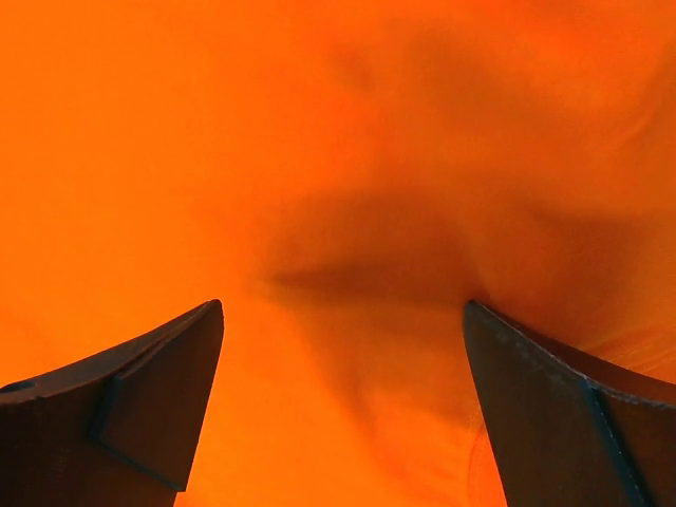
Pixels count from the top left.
Query: Measure the surface at 396,360 to the surface at 393,132, straight line. Use centimetres. Reply in plain English.
Result: Measured point to point, the surface at 396,360 and the surface at 393,132 are 8.6 centimetres apart.
Query: please estimate depth for the surface at 329,382
Use centimetres. Reply in plain English.
Result: Seen from the camera, the surface at 329,382 lies at a depth of 17.7 centimetres.
Query: From where the camera stands, is the surface at 582,406 or the surface at 393,132 closer? Reply in plain English.
Result: The nearer to the camera, of the surface at 582,406 and the surface at 393,132, is the surface at 582,406.
Query: What depth does the camera see the surface at 391,82 at? Use centimetres. Reply in plain English.
Result: The surface at 391,82 has a depth from the camera of 12.4 centimetres.
Query: From the surface at 73,399, how far is the surface at 329,382? Use centimetres. Reply in plain English.
Result: A straight line from the surface at 73,399 to the surface at 329,382 would be 11.9 centimetres long.
